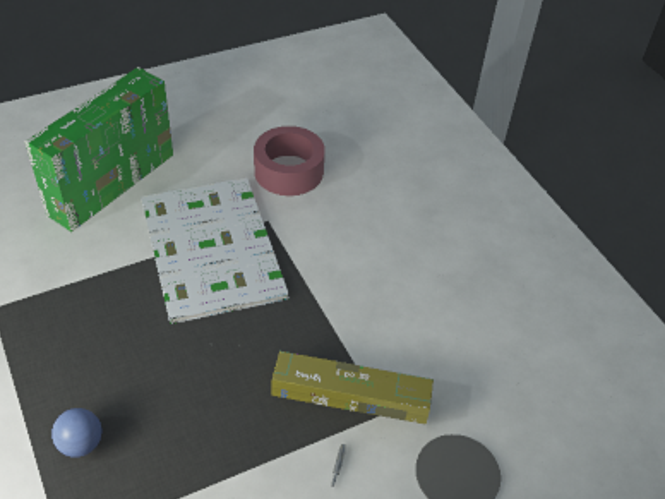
the ball near x=76, y=432 camera distance: 37.4 in
the spot at pixel x=38, y=338 camera distance: 43.2 in
the coaster near x=458, y=474 camera distance: 39.2 in
the book near x=211, y=251 camera distance: 47.3 in
the spot at pixel x=611, y=126 camera distance: 107.2 in
